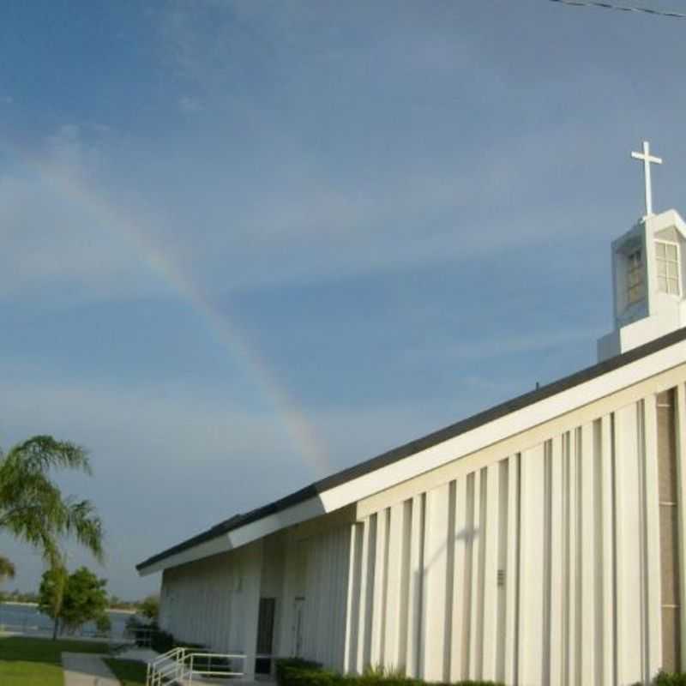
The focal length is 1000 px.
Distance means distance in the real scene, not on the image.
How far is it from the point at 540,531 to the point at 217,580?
49.7 ft

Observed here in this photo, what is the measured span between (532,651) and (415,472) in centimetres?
353

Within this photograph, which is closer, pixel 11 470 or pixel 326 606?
pixel 326 606

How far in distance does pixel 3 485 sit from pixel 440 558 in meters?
11.5

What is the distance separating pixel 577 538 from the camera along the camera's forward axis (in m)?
16.5

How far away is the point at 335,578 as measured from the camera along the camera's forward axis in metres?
18.2

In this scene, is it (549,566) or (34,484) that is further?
(34,484)

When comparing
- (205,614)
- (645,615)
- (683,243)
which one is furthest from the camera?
(205,614)

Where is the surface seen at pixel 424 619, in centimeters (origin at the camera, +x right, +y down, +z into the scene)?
(132, 450, 1628)

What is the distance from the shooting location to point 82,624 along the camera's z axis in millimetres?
67250

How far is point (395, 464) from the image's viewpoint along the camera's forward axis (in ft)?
51.4

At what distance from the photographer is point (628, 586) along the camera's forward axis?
53.6 ft

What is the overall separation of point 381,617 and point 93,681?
1199 centimetres

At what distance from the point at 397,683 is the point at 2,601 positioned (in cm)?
2390

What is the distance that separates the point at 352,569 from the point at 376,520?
3.42 ft

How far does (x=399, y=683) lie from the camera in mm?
15547

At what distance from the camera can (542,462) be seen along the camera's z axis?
55.1 feet

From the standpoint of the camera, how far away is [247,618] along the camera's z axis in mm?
22719

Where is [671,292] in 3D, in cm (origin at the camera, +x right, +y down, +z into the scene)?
(671, -102, 2041)

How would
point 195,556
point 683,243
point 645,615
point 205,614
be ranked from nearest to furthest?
point 645,615
point 683,243
point 195,556
point 205,614

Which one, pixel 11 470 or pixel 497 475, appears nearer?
pixel 497 475

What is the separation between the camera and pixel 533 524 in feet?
54.3

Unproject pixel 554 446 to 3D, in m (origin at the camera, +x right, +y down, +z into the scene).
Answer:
(3.54, 1.73, 16.77)
